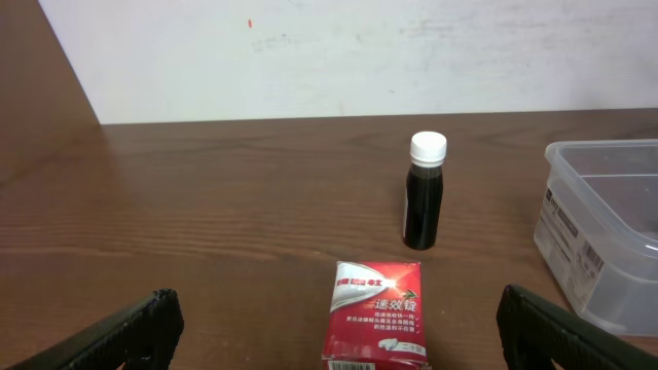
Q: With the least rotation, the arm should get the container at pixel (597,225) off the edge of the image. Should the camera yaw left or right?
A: left
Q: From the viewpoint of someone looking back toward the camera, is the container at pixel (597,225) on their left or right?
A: left
